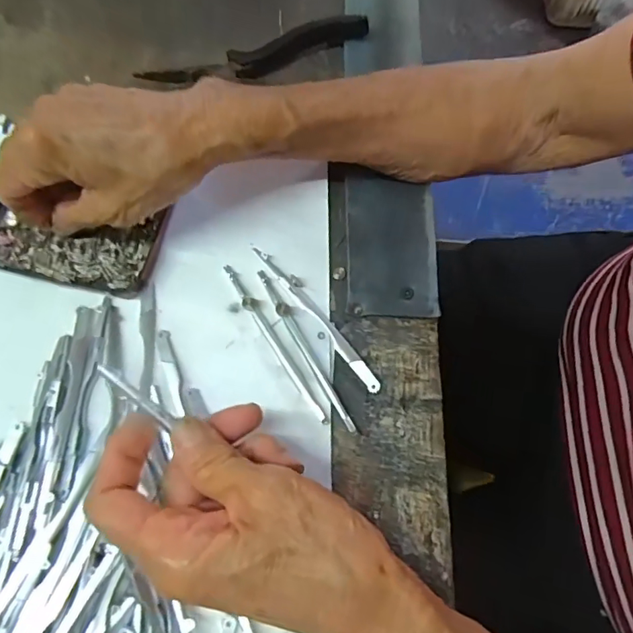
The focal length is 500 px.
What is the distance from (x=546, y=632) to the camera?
43.5 cm

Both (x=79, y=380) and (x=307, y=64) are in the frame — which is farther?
(x=307, y=64)

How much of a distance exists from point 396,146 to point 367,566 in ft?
0.678

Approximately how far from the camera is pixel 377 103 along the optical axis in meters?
0.259

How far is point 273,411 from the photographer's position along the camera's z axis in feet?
0.833

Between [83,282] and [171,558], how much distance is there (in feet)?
0.561

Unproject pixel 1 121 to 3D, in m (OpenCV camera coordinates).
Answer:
(-0.197, -0.121, 0.313)

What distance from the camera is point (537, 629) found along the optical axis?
43.6cm

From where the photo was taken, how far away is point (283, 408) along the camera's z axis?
254mm

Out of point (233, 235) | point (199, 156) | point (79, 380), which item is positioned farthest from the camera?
point (233, 235)

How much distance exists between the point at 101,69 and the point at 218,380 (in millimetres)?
232

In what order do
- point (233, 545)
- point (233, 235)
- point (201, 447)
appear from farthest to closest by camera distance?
point (233, 235) → point (201, 447) → point (233, 545)

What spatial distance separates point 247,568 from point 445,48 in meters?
1.439

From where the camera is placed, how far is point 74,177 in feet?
0.734

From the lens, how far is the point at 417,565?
0.232m

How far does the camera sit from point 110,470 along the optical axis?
0.186 meters

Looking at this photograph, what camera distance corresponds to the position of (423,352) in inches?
10.65

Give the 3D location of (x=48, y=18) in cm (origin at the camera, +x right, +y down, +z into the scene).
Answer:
(-18.7, -20.8, 35.0)

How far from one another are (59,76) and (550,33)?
1.341 metres

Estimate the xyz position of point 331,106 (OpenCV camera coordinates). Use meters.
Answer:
(0.007, -0.104, 0.249)

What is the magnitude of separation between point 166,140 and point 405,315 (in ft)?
0.485

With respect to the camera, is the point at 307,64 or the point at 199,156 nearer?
the point at 199,156

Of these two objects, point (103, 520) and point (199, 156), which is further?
point (199, 156)
